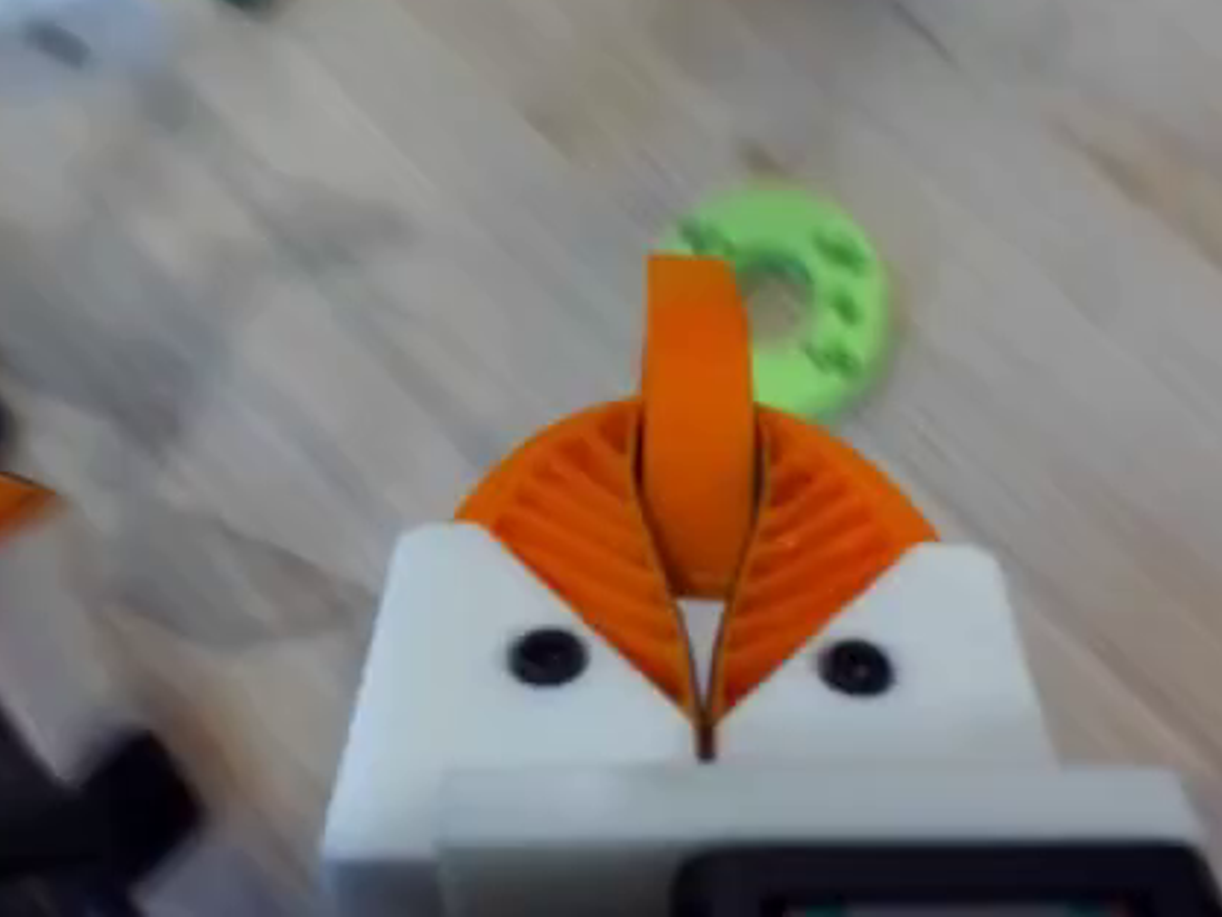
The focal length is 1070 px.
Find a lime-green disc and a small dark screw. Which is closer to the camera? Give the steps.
Lime-green disc: at (766, 227), depth ≈ 40.5 cm
Small dark screw: at (552, 651), depth ≈ 11.5 cm
Comparison: 11.5 < 40.5
Closer to the camera: small dark screw
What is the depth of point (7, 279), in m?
0.464
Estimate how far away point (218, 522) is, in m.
0.428
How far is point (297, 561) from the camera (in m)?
0.419
